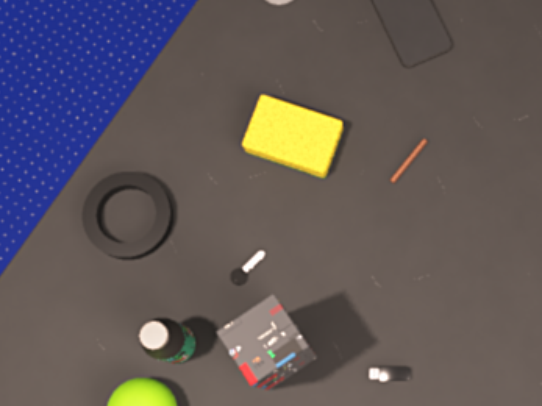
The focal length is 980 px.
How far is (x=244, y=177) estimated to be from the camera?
130.0 centimetres

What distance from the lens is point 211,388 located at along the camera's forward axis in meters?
1.245

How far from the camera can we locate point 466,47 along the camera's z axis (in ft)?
4.298

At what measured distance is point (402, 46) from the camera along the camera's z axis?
1.310 metres

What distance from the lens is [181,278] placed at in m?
1.279

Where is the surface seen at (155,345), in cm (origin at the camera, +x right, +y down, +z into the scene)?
(-12.8, 16.0, 111.2)

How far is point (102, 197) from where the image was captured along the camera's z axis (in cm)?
128.6

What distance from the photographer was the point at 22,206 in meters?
2.066

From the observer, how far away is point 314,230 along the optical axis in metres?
1.276

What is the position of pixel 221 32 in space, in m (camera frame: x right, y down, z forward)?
(-0.066, -0.232, 1.346)

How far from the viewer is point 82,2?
7.058ft
